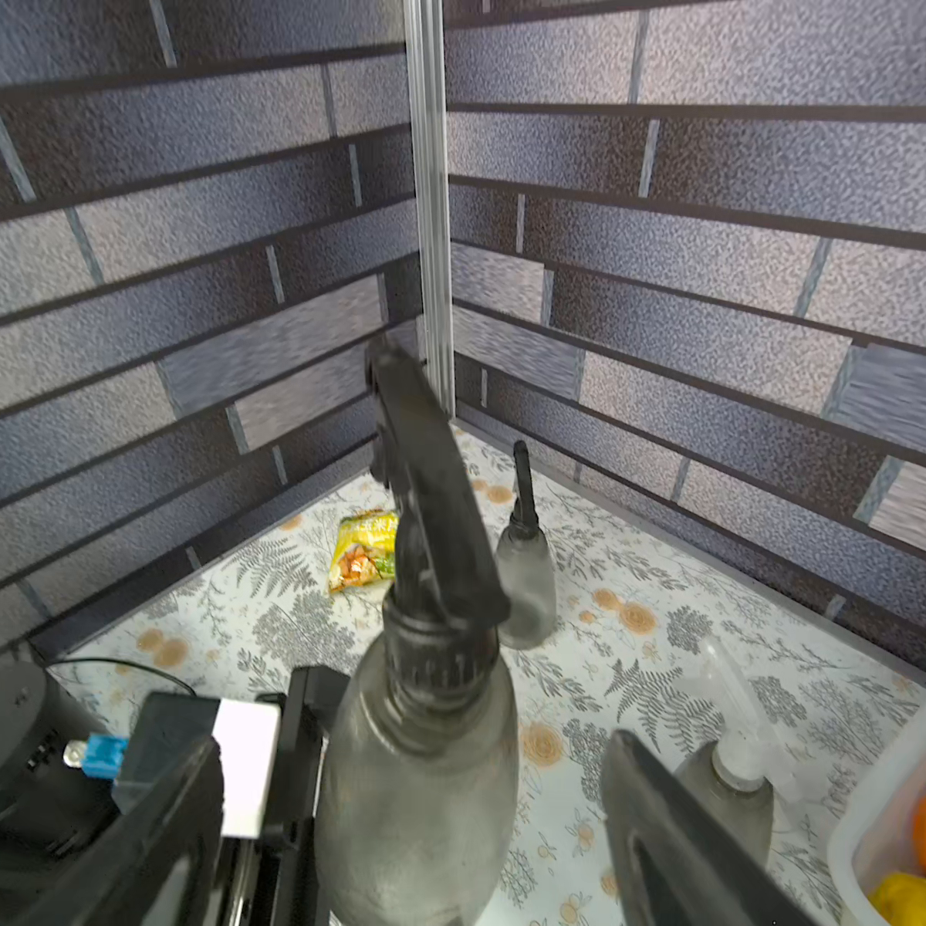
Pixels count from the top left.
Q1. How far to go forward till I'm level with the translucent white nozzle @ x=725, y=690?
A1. 18.5 cm.

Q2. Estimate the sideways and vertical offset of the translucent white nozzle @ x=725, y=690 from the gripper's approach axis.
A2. 20.9 cm right and 18.9 cm down.

